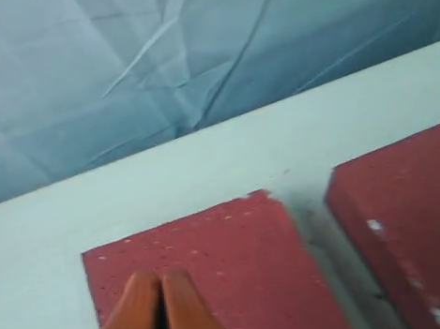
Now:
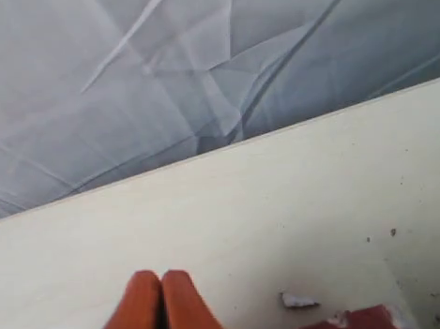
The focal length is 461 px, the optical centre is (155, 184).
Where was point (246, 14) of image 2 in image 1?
[196, 54]
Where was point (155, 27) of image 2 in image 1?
[144, 62]
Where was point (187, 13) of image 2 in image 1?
[162, 55]
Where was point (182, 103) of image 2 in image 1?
[162, 107]
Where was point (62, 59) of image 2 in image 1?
[91, 81]
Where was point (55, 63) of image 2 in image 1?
[88, 83]
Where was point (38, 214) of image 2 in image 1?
[77, 171]
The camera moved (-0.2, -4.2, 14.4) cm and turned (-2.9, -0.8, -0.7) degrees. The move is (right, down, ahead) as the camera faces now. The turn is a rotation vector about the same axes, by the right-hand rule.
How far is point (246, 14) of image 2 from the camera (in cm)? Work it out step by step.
Match in image 1: (196, 54)
Lens distortion: small
Without the rotation = (196, 54) rotated by (2.9, 0.8, 0.7) degrees = (205, 29)
Shift in x = 205 - 246 = -41 px
Pixels from centre = 205 - 155 = 50 px
Depth = (focal length · move right - pixels from centre · move ahead) / shift = (461 · (-0.2) - 50 · 14.4) / (-41) = (-92.2 - 720) / (-41) = -812.2 / (-41) = 19.8 cm
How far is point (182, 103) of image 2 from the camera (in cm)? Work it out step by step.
Match in image 1: (162, 107)
Lens distortion: small
Without the rotation = (162, 107) rotated by (2.9, 0.8, 0.7) degrees = (170, 83)
Shift in y = 83 - 103 = -20 px
Pixels from centre = 83 - 184 = -101 px
Depth = (focal length · move down - pixels from centre · move ahead) / shift = (461 · (-4.2) - (-101) · 14.4) / (-20) = (-1936.2 - (-1454.4)) / (-20) = -481.8 / (-20) = 24.1 cm
